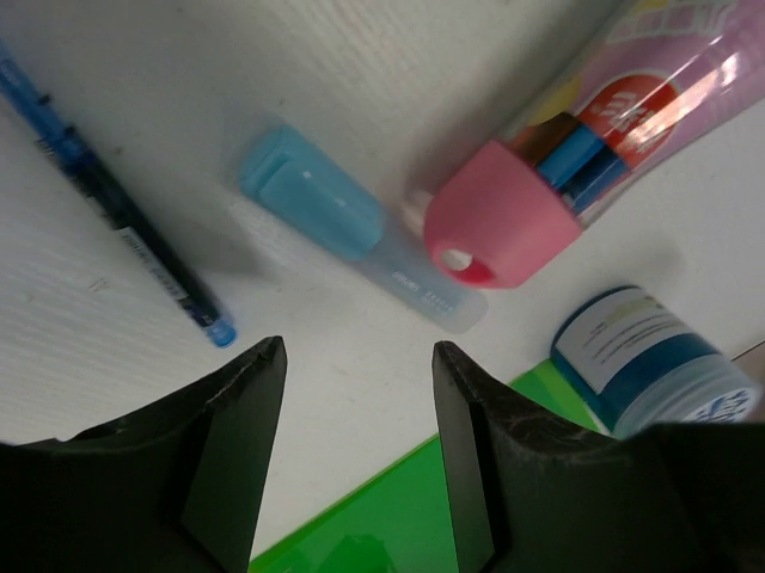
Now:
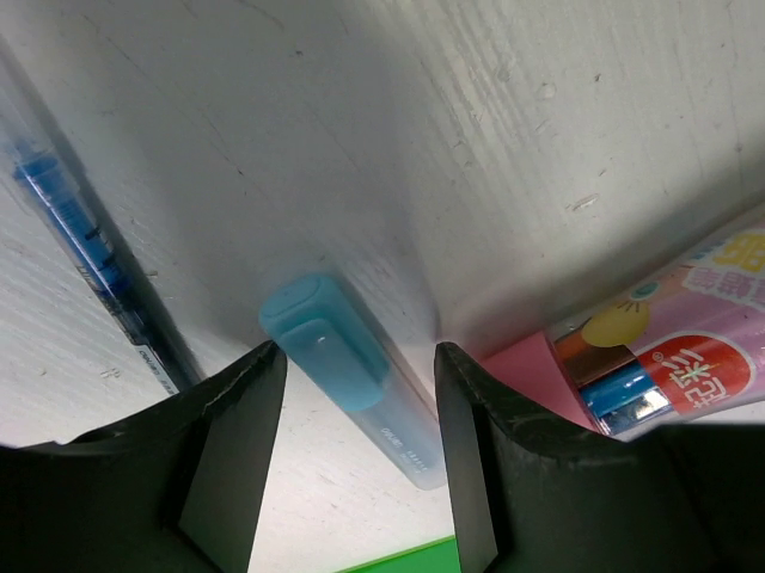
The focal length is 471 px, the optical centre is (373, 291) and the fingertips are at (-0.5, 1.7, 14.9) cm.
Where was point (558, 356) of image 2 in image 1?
[514, 150]
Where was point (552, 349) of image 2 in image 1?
[505, 144]
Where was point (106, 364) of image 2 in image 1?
[93, 274]
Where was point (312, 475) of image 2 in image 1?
[325, 368]
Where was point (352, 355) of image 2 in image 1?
[334, 198]
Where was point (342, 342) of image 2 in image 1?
[320, 181]
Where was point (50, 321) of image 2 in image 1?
[25, 232]
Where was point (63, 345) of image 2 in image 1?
[44, 260]
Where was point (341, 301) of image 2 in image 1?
[306, 144]
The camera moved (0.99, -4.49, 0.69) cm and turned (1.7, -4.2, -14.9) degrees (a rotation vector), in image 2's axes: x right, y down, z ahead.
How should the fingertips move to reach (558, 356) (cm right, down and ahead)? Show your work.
Same point in image 1: (514, 150)
Lens distortion: small
Without the rotation = (514, 150) rotated by (-1.7, 4.2, 14.9) degrees = (582, 207)
Parallax in y = 207 − 356 = -149 px
Pixels from centre = 207 − 291 = -84 px
Depth = (focal length × move down − pixels from centre × move ahead) ÷ parallax = (471 × (-4.49) − (-84) × 0.69) ÷ (-149) = (-2114.79 − (-57.96)) ÷ (-149) = -2056.83 ÷ (-149) = 13.8 cm
Right of the camera = (x − centre x) × depth ÷ focal length = (558 − 373) × 13.8 ÷ 471 = 5.4 cm
Down from the camera = (y − centre y) × depth ÷ focal length = (356 − 291) × 13.8 ÷ 471 = 1.9 cm
Offset = (right, down, depth) − fingertips = (5.4, 1.9, 13.8) − (-0.5, 1.7, 14.9) = (5.9, 0.2, -1.1) cm
Between the fingers? no
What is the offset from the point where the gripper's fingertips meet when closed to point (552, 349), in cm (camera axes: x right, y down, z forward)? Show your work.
Same point in image 1: (505, 144)
Lens distortion: small
Without the rotation = (505, 144) rotated by (-1.7, 4.2, 14.9) degrees = (574, 199)
Parallax in y = 199 − 349 = -150 px
Pixels from centre = 199 − 291 = -92 px
Depth = (focal length × move down − pixels from centre × move ahead) ÷ parallax = (471 × (-4.49) − (-92) × 0.69) ÷ (-150) = (-2114.79 − (-63.48)) ÷ (-150) = -2051.31 ÷ (-150) = 13.7 cm
Right of the camera = (x − centre x) × depth ÷ focal length = (552 − 373) × 13.7 ÷ 471 = 5.2 cm
Down from the camera = (y − centre y) × depth ÷ focal length = (349 − 291) × 13.7 ÷ 471 = 1.7 cm
Offset = (right, down, depth) − fingertips = (5.2, 1.7, 13.7) − (-0.5, 1.7, 14.9) = (5.7, 0.0, -1.2) cm
Between the fingers? no
